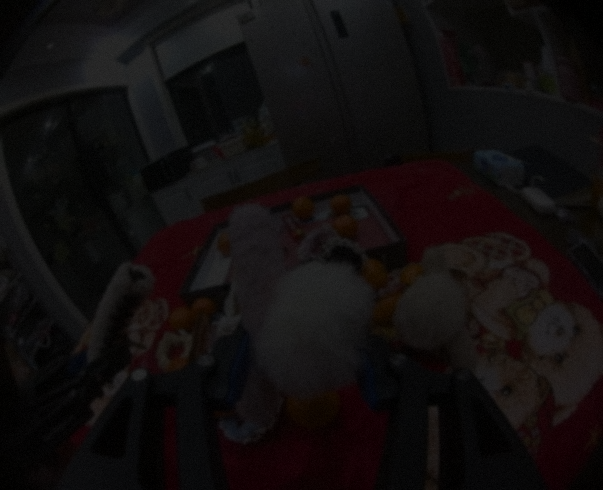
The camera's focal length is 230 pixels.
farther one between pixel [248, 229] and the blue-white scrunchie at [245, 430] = The blue-white scrunchie at [245, 430].
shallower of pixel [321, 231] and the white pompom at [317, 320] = The white pompom at [317, 320].
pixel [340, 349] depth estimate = 0.078 m.
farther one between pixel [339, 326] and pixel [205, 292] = Pixel [205, 292].
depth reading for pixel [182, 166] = 1.789 m.
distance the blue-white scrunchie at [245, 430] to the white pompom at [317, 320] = 0.143 m.
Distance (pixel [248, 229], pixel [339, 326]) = 0.059 m.
